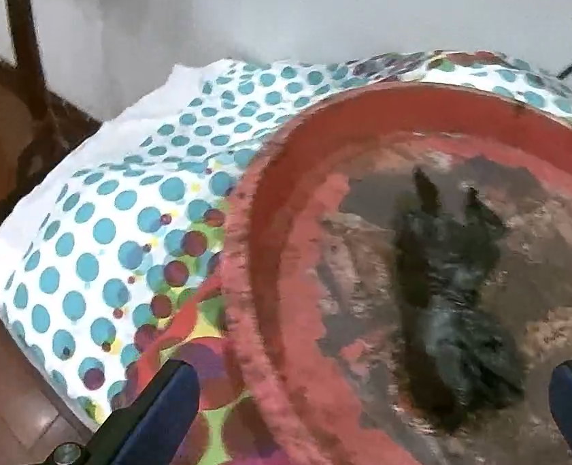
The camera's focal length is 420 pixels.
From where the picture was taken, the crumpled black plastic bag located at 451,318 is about 15.4 cm away.
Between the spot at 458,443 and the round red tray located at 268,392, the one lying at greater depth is the spot at 458,443.
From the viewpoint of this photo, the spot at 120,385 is 30.7 cm away.
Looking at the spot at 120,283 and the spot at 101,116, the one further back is the spot at 101,116.
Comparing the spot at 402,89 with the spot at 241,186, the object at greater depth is the spot at 402,89.
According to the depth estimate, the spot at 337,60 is 56.1 cm from the camera.
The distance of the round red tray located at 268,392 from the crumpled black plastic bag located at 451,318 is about 7.8 cm.
